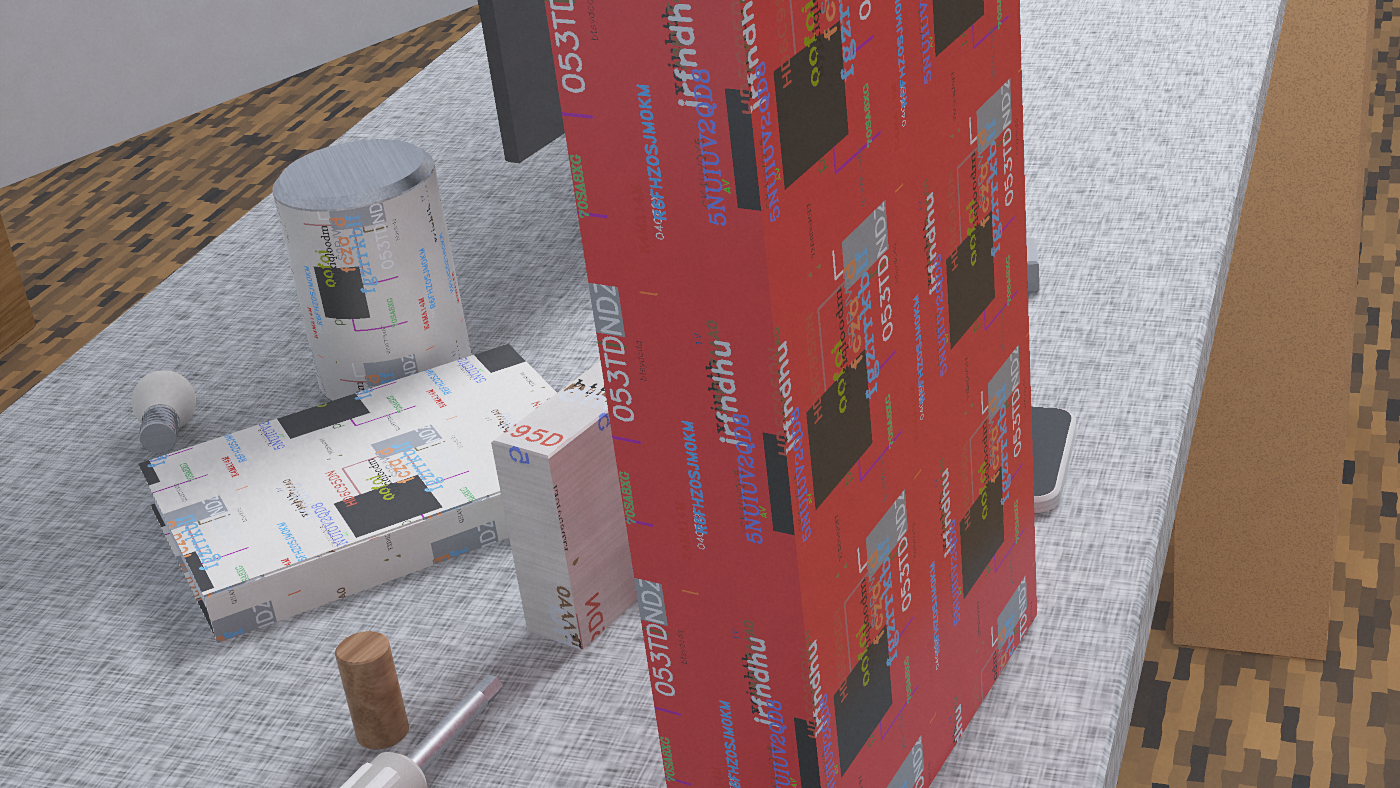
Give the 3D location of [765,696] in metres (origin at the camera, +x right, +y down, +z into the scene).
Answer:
(0.018, 0.085, 0.534)

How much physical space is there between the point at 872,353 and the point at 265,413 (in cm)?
45.2

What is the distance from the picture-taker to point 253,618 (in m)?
0.741

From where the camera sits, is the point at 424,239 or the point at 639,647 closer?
the point at 639,647

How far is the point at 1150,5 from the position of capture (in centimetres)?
125.7

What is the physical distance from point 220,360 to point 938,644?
479mm

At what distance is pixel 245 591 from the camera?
2.411 feet

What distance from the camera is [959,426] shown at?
593 mm

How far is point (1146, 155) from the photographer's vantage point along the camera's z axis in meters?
1.045

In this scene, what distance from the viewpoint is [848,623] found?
54.0cm

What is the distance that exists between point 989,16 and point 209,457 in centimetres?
42.0

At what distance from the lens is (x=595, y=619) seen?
710 millimetres

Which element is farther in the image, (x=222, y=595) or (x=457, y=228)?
(x=457, y=228)

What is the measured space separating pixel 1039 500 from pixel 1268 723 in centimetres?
136.0

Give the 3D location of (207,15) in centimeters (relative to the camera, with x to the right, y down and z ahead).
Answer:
(-104.0, -79.9, 399.6)

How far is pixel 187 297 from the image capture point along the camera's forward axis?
102.3 cm

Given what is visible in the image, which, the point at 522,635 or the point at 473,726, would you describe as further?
the point at 522,635
